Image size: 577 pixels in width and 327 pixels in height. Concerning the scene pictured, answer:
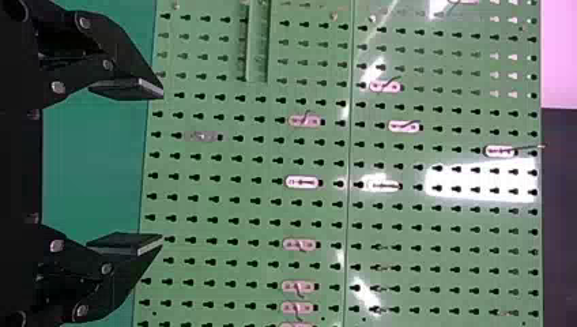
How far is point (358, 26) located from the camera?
32.26 inches

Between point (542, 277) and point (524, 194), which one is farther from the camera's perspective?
point (542, 277)

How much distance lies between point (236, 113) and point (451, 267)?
72.1 cm

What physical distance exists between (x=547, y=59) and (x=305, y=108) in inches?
32.12

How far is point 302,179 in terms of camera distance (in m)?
0.791

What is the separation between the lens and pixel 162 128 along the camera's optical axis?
790 mm

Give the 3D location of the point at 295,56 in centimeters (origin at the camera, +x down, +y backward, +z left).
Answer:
(-30.0, -80.9, -2.3)

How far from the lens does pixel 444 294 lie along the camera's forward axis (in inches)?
31.18

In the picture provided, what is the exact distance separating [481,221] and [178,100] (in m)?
0.894

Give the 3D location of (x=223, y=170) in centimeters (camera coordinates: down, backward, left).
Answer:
(1.5, -78.9, 17.1)

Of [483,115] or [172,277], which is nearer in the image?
[172,277]

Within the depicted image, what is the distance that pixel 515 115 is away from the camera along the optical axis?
0.833 m

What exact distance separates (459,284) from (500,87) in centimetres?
56.1

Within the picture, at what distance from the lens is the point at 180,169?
0.785m

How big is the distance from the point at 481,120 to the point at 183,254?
898mm

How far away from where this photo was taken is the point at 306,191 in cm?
79.3

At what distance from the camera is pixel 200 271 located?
2.536 feet

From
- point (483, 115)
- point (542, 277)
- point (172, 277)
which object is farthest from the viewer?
point (542, 277)

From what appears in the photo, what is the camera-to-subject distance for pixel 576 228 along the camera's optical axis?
2.946 feet

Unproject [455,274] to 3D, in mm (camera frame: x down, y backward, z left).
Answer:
(298, -796, -457)

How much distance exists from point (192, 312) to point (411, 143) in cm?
74.4

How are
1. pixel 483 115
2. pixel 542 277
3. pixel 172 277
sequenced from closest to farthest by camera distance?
pixel 172 277, pixel 483 115, pixel 542 277
